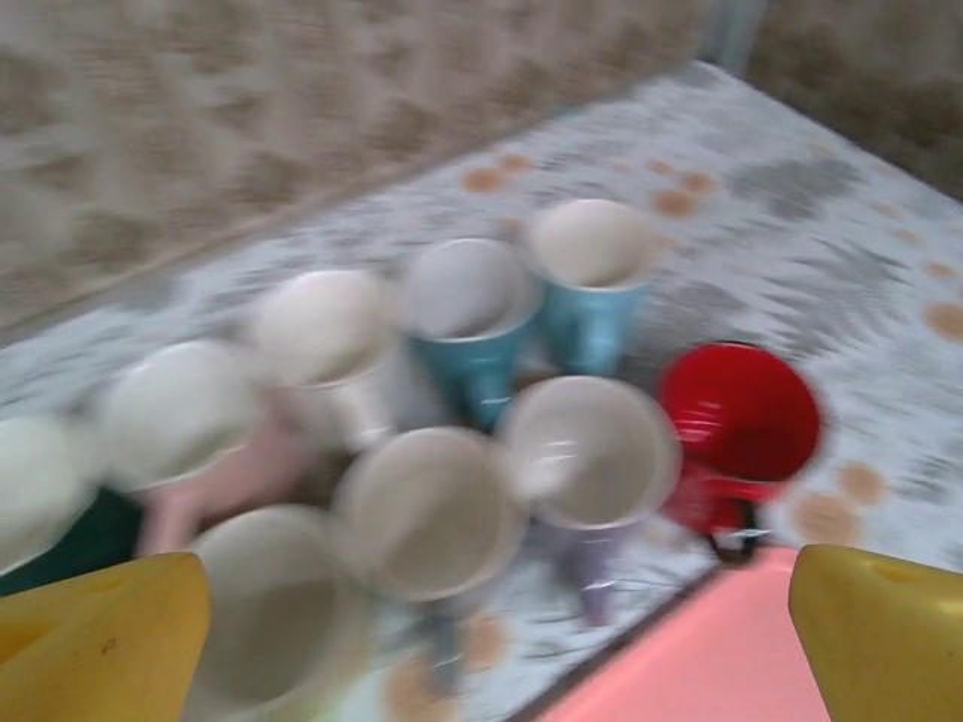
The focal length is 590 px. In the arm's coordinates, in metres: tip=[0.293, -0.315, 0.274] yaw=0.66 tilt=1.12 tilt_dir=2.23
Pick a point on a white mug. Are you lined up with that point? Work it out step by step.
White mug: pixel (289, 638)
Where the gripper would land if lowered vertically: below the image
Gap right in the image ≈ -0.091 m
Gap up in the image ≈ 0.031 m
Image right, in the arm's axes = (cos(yaw), sin(yaw)) = (cos(0.66), sin(0.66)) = (0.790, 0.613)
Image up, in the arm's axes = (-sin(yaw), cos(yaw)) = (-0.613, 0.790)
Move = gap right * image right + gap up * image up = -0.091 * (0.790, 0.613) + 0.031 * (-0.613, 0.790) = (-0.091, -0.031) m
Target = tip + move = (0.293, -0.315) + (-0.091, -0.031) = (0.202, -0.346) m
Length of the move = sqrt((-0.091)^2 + (-0.031)^2) = 0.096 m
Lined up (within 0.02 m)? 0.096 >= 0.02, so no
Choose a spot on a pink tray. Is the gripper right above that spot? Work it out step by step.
Pink tray: pixel (724, 661)
Where the gripper would land if lowered vertically: below the image
Gap right in the image ≈ 0.120 m
Gap up in the image ≈ 0.036 m
Image right, in the arm's axes = (cos(yaw), sin(yaw)) = (cos(0.66), sin(0.66)) = (0.790, 0.613)
Image up, in the arm's axes = (-sin(yaw), cos(yaw)) = (-0.613, 0.790)
Move = gap right * image right + gap up * image up = 0.120 * (0.790, 0.613) + 0.036 * (-0.613, 0.790) = (0.073, 0.102) m
Target = tip + move = (0.293, -0.315) + (0.073, 0.102) = (0.366, -0.213) m
Length of the move = sqrt(0.073^2 + 0.102^2) = 0.125 m
Lined up (within 0.02 m)? 0.125 >= 0.02, so no
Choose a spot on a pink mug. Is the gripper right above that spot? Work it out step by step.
Pink mug: pixel (199, 442)
Where the gripper would land if lowered vertically: below the image
Gap right in the image ≈ -0.165 m
Gap up in the image ≈ 0.135 m
Image right, in the arm's axes = (cos(yaw), sin(yaw)) = (cos(0.66), sin(0.66)) = (0.790, 0.613)
Image up, in the arm's axes = (-sin(yaw), cos(yaw)) = (-0.613, 0.790)
Move = gap right * image right + gap up * image up = -0.165 * (0.790, 0.613) + 0.135 * (-0.613, 0.790) = (-0.213, 0.006) m
Target = tip + move = (0.293, -0.315) + (-0.213, 0.006) = (0.080, -0.309) m
Length of the move = sqrt((-0.213)^2 + 0.006^2) = 0.213 m
Lined up (within 0.02 m)? 0.213 >= 0.02, so no
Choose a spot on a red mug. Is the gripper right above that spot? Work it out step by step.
Red mug: pixel (747, 420)
Where the gripper would land if lowered vertically: below the image
Gap right in the image ≈ 0.153 m
Gap up in the image ≈ 0.162 m
Image right, in the arm's axes = (cos(yaw), sin(yaw)) = (cos(0.66), sin(0.66)) = (0.790, 0.613)
Image up, in the arm's axes = (-sin(yaw), cos(yaw)) = (-0.613, 0.790)
Move = gap right * image right + gap up * image up = 0.153 * (0.790, 0.613) + 0.162 * (-0.613, 0.790) = (0.022, 0.222) m
Target = tip + move = (0.293, -0.315) + (0.022, 0.222) = (0.315, -0.093) m
Length of the move = sqrt(0.022^2 + 0.222^2) = 0.223 m
Lined up (within 0.02 m)? 0.223 >= 0.02, so no
